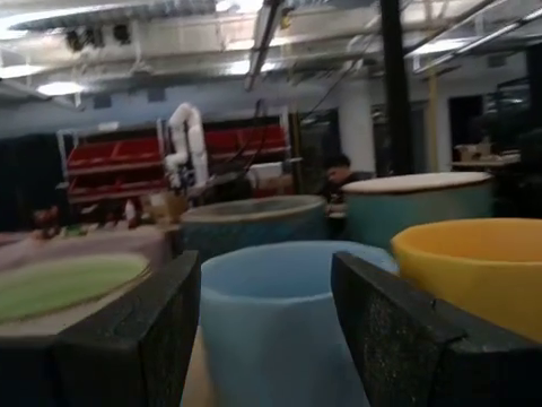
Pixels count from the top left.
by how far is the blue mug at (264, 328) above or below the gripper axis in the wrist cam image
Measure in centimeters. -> Estimate: 2.4 centimetres down.
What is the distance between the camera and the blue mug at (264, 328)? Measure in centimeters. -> About 12.2 centimetres.
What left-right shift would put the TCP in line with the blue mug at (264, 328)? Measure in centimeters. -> I'd say 0.2 centimetres to the left.
